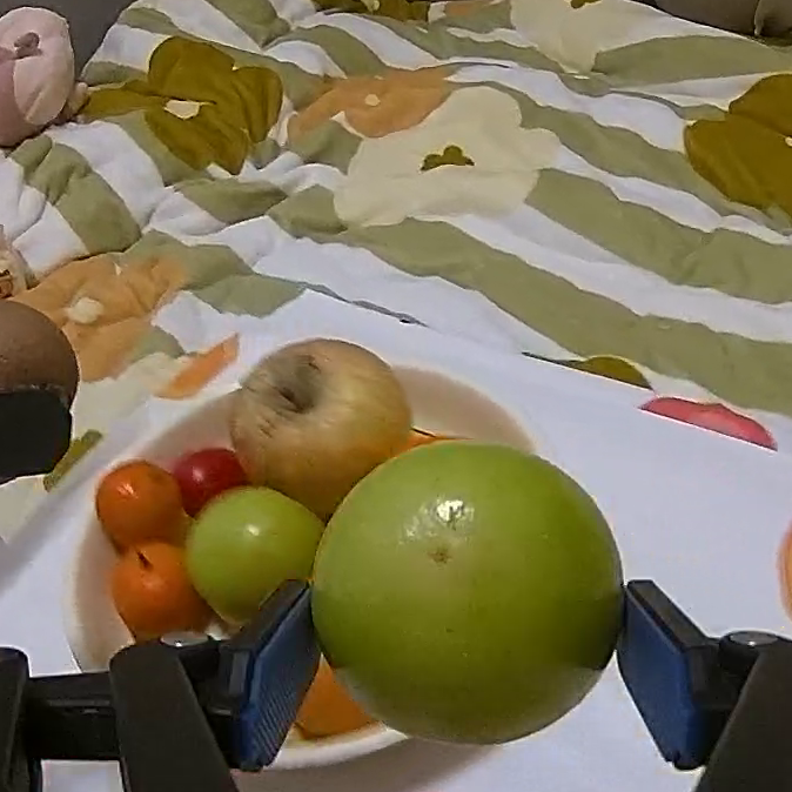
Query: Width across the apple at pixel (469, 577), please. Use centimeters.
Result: approximately 4.6 centimeters
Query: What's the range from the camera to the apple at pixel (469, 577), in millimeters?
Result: approximately 116 millimeters
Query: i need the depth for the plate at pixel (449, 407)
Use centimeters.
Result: approximately 38.1 centimeters
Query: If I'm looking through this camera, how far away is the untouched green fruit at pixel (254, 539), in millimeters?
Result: approximately 301 millimeters
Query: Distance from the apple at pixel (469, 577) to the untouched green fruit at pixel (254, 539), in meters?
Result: approximately 0.201 meters
